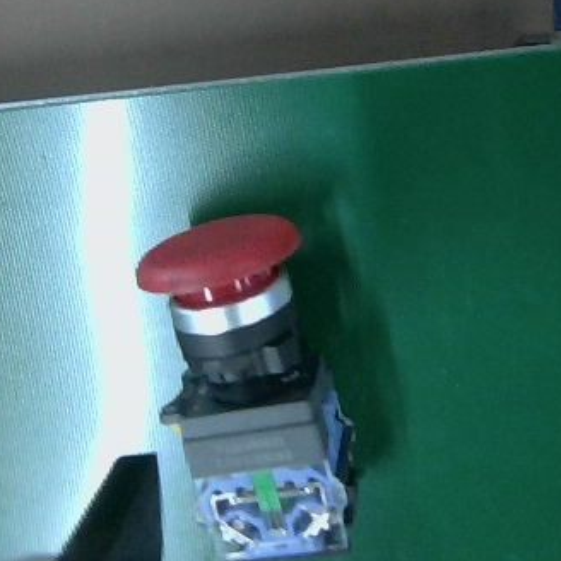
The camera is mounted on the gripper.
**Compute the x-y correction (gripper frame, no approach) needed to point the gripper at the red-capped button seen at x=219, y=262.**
0.038 metres left, 0.038 metres up

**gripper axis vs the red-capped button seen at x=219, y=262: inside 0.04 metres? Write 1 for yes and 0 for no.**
0

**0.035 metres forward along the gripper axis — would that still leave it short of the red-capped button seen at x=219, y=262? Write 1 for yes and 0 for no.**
0

